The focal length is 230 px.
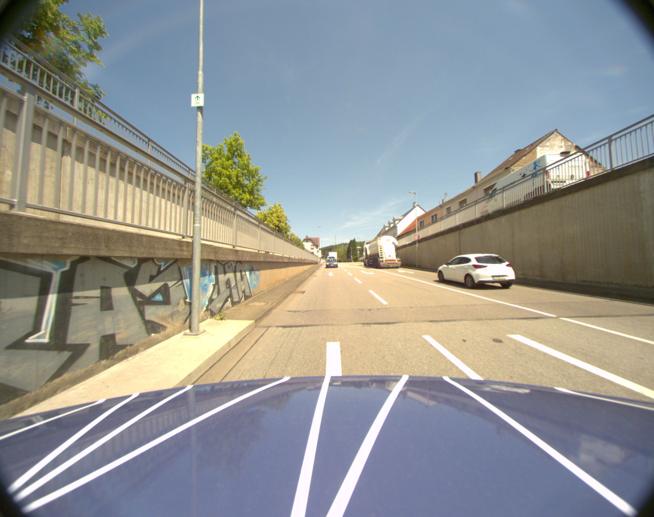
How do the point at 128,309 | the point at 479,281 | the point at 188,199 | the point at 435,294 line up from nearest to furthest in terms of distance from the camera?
the point at 128,309 → the point at 188,199 → the point at 479,281 → the point at 435,294

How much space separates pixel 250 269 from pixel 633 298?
1260 cm

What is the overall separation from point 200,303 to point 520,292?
10.5 metres

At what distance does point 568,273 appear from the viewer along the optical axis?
30.8ft

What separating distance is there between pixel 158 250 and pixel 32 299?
5.15 ft

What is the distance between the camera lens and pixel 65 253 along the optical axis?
2387mm

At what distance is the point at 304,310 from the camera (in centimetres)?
748

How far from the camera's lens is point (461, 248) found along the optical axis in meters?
17.1

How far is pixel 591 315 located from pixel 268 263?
1061 cm

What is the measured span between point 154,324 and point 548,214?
14571 mm

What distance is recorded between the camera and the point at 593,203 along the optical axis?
334 inches

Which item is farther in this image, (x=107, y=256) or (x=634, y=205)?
(x=634, y=205)

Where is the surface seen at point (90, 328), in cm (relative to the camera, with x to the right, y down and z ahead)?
(-282, 80, 273)

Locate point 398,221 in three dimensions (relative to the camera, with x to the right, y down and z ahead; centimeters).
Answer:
(1736, -974, 5649)

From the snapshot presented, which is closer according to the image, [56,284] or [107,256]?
[56,284]

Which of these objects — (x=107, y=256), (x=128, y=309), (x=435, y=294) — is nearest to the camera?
(x=107, y=256)

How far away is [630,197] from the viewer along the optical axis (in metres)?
7.43

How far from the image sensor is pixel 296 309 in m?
7.55

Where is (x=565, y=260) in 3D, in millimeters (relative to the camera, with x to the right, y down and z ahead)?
(9826, -36, 9523)

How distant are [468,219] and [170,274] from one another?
32.4m

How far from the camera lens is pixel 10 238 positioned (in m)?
1.98

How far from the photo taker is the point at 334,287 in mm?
12909

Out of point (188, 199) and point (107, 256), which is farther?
point (188, 199)
